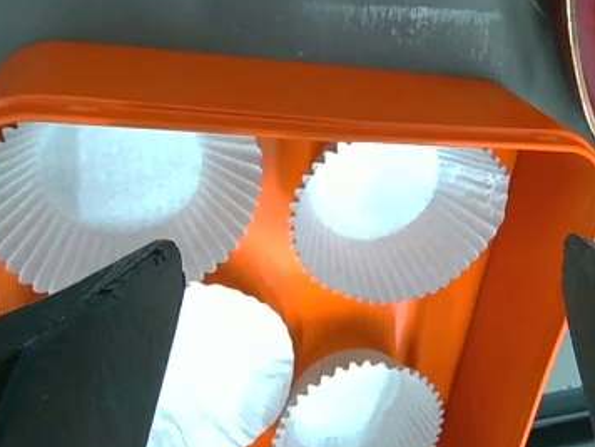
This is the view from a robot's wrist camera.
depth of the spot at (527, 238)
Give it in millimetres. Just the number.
239
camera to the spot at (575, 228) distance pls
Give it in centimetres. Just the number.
21.0
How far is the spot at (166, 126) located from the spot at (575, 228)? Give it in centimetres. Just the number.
13.7
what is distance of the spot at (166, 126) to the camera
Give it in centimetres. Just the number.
15.5
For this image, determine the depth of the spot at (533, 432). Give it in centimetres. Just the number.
34.6
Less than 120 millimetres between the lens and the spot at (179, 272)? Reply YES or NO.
NO
